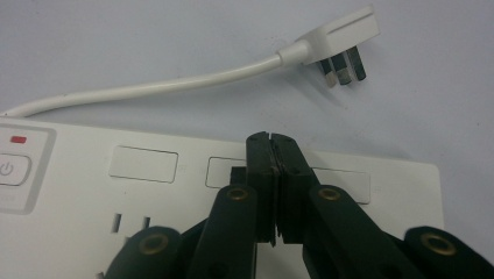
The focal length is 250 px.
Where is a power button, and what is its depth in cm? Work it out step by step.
Location: (14, 163)
Endpoints: (15, 155), (15, 185)
Apparent span = 185 - 155 = 30 px
Actual span ≈ 1.4 cm
Depth = focal length * actual span / apparent span = 250 * 1.4 / 30 = 11.7 cm
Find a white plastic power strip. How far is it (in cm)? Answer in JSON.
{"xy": [101, 183], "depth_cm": 11.2}
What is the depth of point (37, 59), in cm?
15.4
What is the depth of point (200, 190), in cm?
11.2
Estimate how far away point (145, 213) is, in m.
0.110
